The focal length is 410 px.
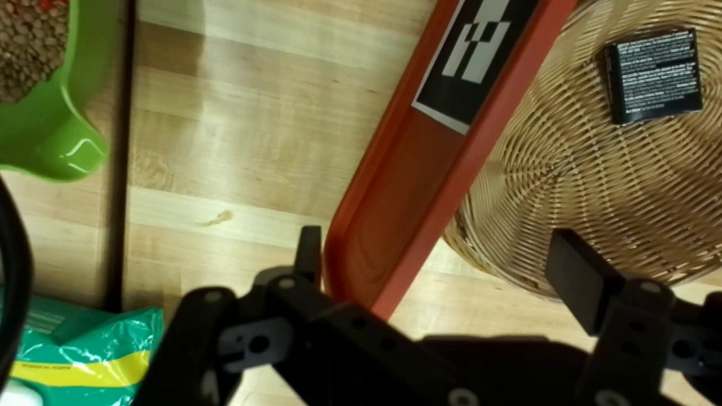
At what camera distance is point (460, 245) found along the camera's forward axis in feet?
0.74

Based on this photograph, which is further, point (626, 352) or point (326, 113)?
point (326, 113)

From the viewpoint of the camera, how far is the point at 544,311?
1.096 ft

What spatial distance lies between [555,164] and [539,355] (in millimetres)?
205

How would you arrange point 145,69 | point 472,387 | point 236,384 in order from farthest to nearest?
point 145,69 → point 236,384 → point 472,387

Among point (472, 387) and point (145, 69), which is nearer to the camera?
point (472, 387)

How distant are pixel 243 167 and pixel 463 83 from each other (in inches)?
6.12

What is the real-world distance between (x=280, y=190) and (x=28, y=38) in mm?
166

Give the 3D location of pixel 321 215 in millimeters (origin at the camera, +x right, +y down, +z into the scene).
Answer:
(-29, 8, 296)

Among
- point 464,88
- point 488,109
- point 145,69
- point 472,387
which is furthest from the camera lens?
point 145,69

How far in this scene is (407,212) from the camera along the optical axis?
20.8cm

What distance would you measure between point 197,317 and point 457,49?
7.54 inches

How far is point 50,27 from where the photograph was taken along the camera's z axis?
9.25 inches

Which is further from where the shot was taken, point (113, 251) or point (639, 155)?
point (113, 251)

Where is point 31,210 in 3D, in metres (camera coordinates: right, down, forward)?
(-0.222, 0.005, 0.279)

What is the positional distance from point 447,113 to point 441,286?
158 mm

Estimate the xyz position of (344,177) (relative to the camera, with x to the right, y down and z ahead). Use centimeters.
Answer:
(-1.2, -1.8, 28.8)

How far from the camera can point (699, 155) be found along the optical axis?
26.5 centimetres

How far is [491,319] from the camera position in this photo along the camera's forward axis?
13.11 inches

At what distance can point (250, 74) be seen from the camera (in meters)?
0.26

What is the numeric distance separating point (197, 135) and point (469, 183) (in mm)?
189

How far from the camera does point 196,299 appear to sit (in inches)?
4.10

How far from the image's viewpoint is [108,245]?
0.29m
